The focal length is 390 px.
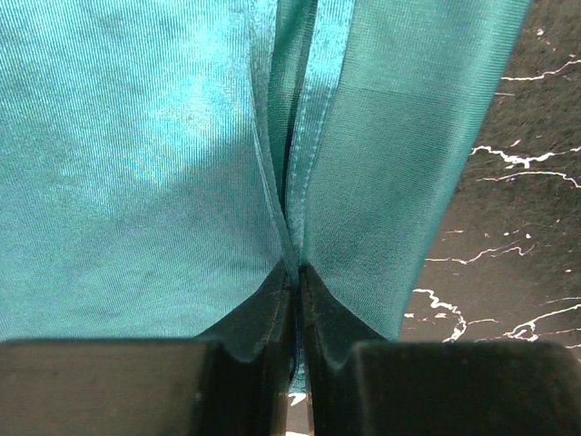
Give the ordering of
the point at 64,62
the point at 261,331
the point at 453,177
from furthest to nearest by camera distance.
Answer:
the point at 453,177, the point at 64,62, the point at 261,331

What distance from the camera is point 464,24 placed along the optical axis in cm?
10.4

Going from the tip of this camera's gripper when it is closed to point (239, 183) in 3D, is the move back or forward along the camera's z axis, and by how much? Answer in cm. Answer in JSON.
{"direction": "back", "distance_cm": 2.5}

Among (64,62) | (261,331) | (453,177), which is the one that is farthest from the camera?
(453,177)

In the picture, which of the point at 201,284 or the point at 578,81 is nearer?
the point at 578,81

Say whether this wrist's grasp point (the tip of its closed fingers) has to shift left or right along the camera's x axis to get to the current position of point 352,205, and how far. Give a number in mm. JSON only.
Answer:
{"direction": "right", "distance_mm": 19}

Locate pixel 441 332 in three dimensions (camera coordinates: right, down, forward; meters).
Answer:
(0.068, 0.052, 0.174)

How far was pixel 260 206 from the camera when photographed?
0.422 ft

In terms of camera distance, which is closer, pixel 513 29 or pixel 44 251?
pixel 513 29

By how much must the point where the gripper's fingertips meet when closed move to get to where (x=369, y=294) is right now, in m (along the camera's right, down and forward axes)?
(0.029, 0.011, 0.002)

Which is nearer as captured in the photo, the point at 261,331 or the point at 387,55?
the point at 261,331

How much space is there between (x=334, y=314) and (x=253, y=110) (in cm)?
6.0

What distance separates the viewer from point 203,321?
0.515 feet

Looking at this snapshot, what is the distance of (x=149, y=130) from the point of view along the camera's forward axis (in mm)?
116

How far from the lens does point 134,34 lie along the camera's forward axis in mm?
103

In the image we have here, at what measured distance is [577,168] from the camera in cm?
13.2

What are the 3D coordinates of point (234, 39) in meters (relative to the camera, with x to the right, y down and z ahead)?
(-0.014, -0.046, 0.103)

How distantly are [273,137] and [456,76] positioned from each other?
0.181ft

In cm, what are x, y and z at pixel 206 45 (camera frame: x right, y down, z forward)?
(-2.2, -4.5, 10.4)

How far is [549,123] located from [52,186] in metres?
0.159

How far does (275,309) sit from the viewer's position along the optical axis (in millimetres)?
97

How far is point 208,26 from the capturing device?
0.102 meters

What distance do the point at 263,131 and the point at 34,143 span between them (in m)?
0.068

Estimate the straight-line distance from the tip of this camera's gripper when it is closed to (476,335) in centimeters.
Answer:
9.4

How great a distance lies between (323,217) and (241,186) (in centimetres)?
2.9

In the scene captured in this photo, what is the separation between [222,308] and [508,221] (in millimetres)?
113

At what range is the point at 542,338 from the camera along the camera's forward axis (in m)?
0.179
